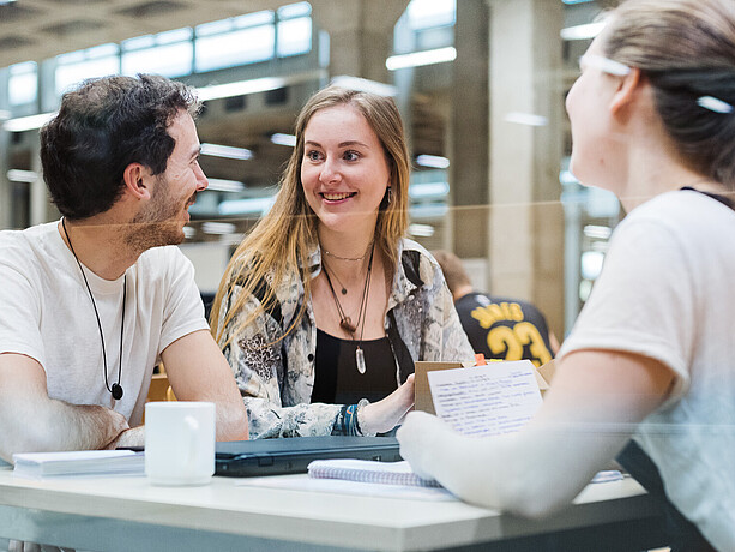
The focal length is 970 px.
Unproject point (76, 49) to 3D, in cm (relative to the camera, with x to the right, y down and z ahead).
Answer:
(-73, -57, 242)

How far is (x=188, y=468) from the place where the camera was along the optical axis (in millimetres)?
1061

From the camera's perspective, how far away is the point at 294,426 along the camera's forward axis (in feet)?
5.85

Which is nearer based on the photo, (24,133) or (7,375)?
(7,375)

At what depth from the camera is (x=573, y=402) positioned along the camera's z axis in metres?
0.89

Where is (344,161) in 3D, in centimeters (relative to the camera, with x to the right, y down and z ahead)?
(-5, -23, 195)

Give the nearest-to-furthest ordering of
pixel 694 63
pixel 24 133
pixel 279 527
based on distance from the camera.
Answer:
1. pixel 279 527
2. pixel 694 63
3. pixel 24 133

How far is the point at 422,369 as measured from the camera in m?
1.57

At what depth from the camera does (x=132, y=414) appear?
66.4 inches

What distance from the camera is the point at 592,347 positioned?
89 cm

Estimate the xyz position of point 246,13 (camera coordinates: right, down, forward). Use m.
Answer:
(-0.28, -0.60, 2.21)

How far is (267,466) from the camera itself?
115 cm

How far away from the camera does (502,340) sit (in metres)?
1.91

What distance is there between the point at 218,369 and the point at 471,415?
2.31ft

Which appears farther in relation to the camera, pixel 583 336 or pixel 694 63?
pixel 694 63

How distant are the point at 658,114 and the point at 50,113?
4.90 feet

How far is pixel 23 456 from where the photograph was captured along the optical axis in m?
1.20

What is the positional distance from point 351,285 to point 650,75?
0.95 metres

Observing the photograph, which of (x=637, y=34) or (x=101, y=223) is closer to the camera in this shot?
(x=637, y=34)

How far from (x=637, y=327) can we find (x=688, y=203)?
158 millimetres

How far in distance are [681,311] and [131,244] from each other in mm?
1111

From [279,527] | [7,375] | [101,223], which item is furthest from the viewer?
[101,223]

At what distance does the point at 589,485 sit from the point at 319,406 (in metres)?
0.94
